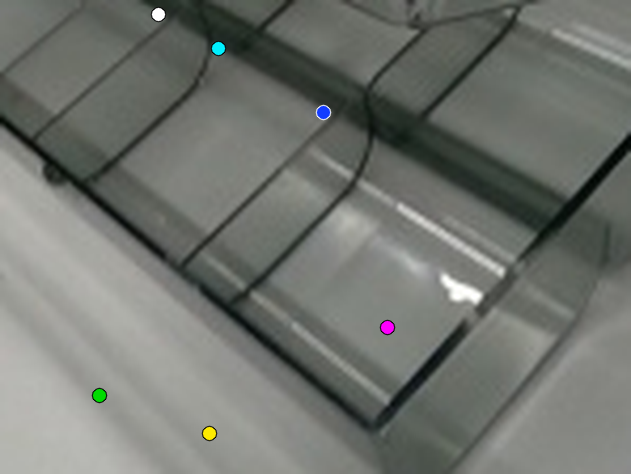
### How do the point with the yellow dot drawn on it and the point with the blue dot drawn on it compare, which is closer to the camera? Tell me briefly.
That would be the point with the yellow dot drawn on it.

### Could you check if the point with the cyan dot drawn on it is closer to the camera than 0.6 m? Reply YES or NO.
YES

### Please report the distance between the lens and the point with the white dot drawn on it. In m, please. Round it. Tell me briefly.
About 0.26 m.

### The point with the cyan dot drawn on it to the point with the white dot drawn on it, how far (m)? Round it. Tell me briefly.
Estimated: 0.03 m.

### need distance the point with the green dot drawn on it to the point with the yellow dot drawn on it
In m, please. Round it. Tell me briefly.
Somewhere around 0.03 m.

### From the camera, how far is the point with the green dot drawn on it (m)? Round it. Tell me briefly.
Its depth is about 0.21 m.

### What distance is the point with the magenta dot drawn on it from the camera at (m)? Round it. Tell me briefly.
Around 0.20 m.

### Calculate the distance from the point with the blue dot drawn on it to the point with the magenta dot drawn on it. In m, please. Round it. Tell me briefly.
That's roughly 0.06 m.

